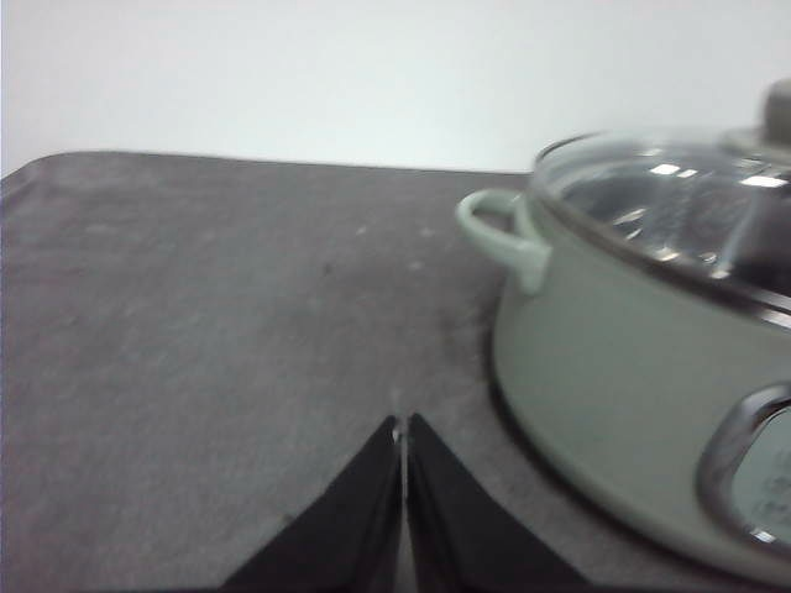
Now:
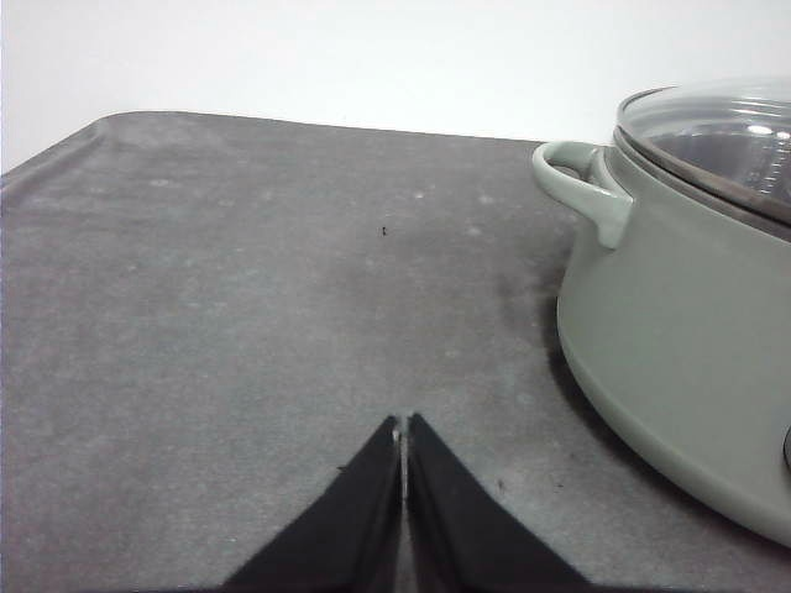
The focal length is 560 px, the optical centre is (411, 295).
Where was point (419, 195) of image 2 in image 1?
[361, 231]
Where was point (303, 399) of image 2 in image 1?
[249, 449]
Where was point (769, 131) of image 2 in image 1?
[676, 169]
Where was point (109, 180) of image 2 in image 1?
[43, 227]
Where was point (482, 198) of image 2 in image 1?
[422, 231]
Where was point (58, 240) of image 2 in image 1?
out of view
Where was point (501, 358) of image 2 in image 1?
[443, 394]
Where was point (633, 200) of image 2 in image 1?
[550, 250]
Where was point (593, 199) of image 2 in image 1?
[514, 250]
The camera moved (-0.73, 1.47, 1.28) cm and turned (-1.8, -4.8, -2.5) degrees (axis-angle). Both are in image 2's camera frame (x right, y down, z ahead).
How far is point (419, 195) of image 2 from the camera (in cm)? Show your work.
Match in image 1: (361, 231)
Lens distortion: small
With the camera's turn undone = (361, 231) rotated by (1.8, 4.8, 2.5) degrees = (411, 212)
Disparity in y = 212 - 195 = 17 px
Pixels from centre = 212 - 295 = -83 px
Depth = (focal length * move down - pixels from centre * move ahead) / disparity = (560 * 1.47 - (-83) * 1.28) / 17 = (823.2 - (-106.24)) / 17 = 929.44 / 17 = 54.7 cm
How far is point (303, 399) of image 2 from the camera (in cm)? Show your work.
Match in image 1: (249, 449)
Lens distortion: small
With the camera's turn undone = (249, 449) rotated by (1.8, 4.8, 2.5) degrees = (294, 421)
Disparity in y = 421 - 399 = 22 px
Pixels from centre = 421 - 295 = 126 px
Depth = (focal length * move down - pixels from centre * move ahead) / disparity = (560 * 1.47 - 126 * 1.28) / 22 = (823.2 - 161.28) / 22 = 661.92 / 22 = 30.1 cm
